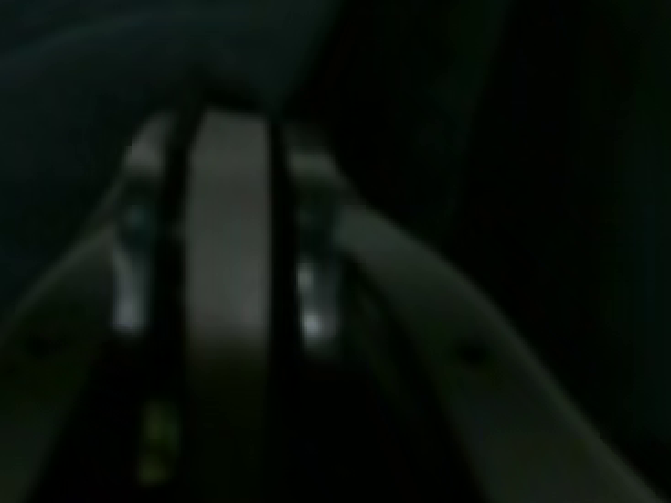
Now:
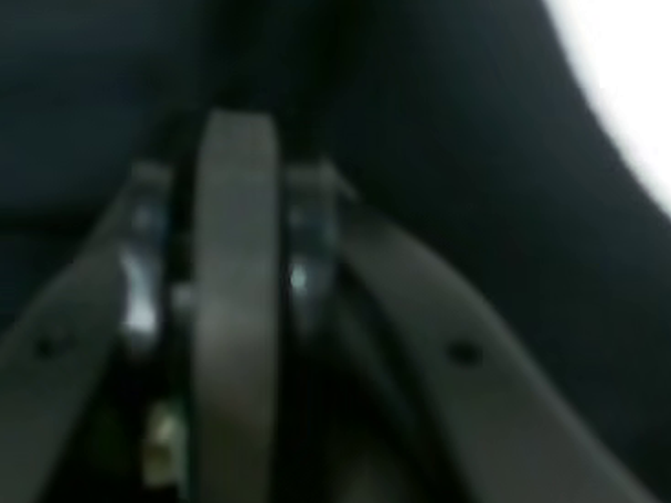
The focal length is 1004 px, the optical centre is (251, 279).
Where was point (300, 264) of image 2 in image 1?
on the gripper
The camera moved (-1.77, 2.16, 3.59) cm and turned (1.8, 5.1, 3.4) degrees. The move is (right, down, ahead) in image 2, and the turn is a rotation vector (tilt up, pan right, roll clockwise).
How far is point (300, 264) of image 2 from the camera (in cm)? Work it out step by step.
Same point in image 1: it moves with the camera, so can't triangulate
Depth ≈ 9.8 cm
